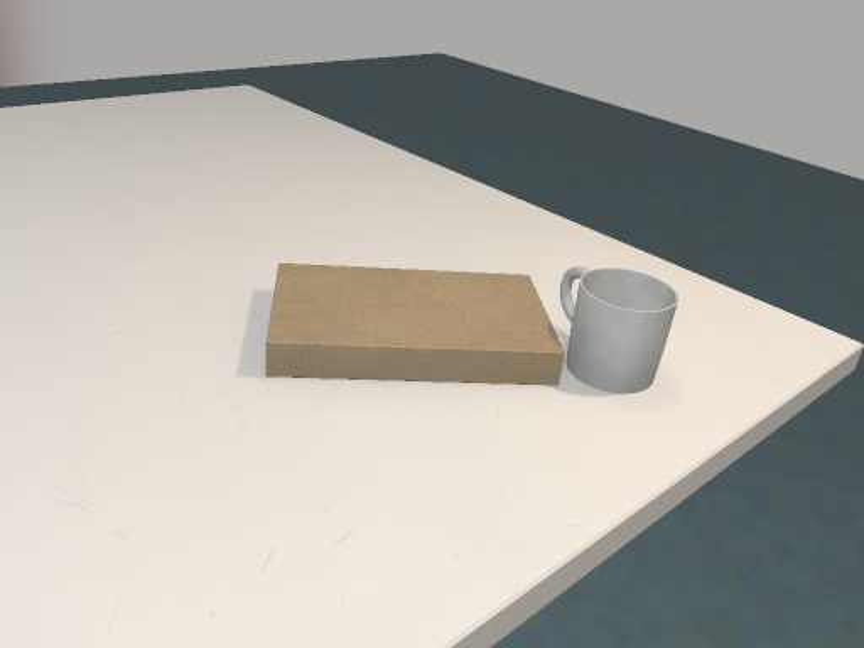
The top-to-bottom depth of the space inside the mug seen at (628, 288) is 6.6 cm.
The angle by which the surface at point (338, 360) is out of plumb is 0°.
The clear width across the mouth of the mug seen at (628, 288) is 7.2 cm.
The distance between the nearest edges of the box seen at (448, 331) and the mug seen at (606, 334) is 1.2 cm.
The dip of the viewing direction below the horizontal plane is 28°.
